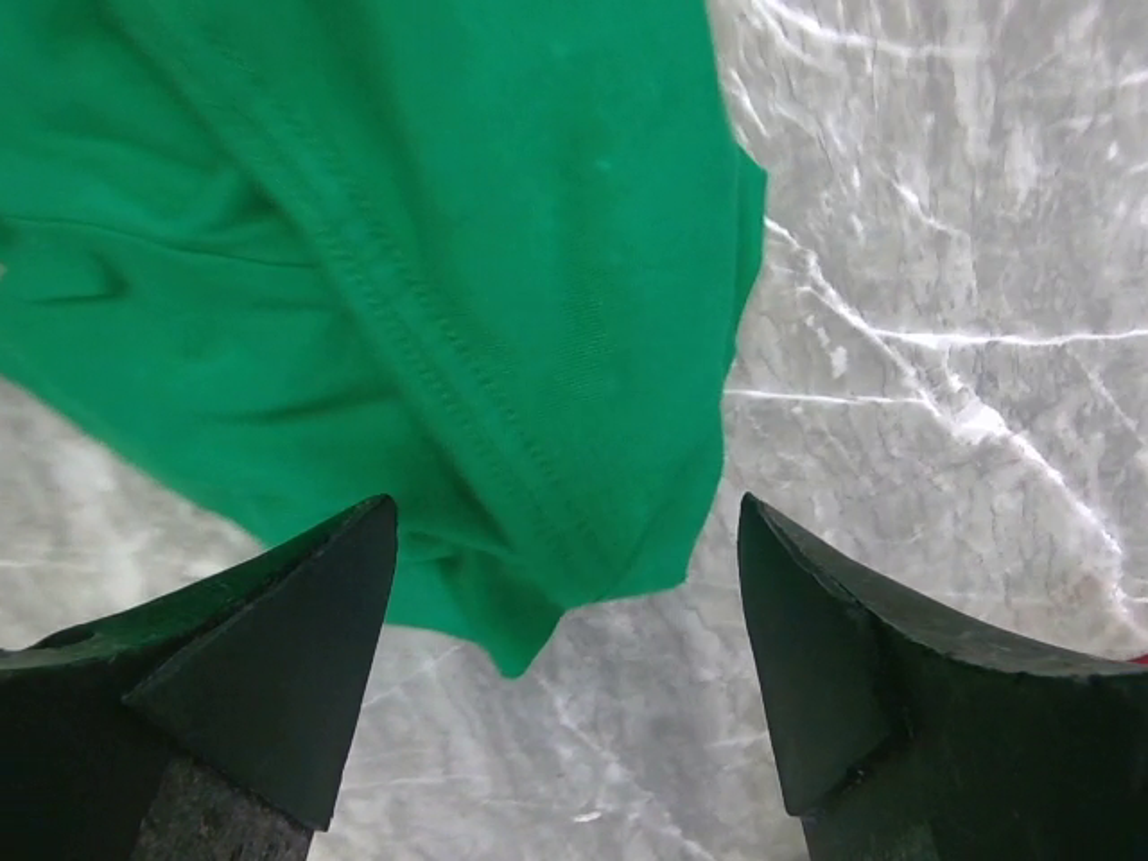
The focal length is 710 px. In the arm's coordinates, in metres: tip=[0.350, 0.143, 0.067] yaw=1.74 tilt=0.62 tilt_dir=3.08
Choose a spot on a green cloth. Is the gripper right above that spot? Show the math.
Green cloth: pixel (336, 252)
Going straight down, the gripper lands at: (562, 514)
Error right in the picture ≈ -0.038 m
Error up in the picture ≈ 0.054 m
Picture right, in the arm's axes = (cos(yaw), sin(yaw)) = (cos(1.74), sin(1.74)) = (-0.168, 0.986)
Picture up, in the arm's axes = (-sin(yaw), cos(yaw)) = (-0.986, -0.168)
Move = error right × picture right + error up × picture up = -0.038 × (-0.168, 0.986) + 0.054 × (-0.986, -0.168) = (-0.047, -0.047) m
Target = tip + move = (0.350, 0.143) + (-0.047, -0.047) = (0.303, 0.096) m
Distance to move = √((-0.047)² + (-0.047)²) = 0.066 m
Lined up (within 0.02 m)? 0.066 ≥ 0.02, so no
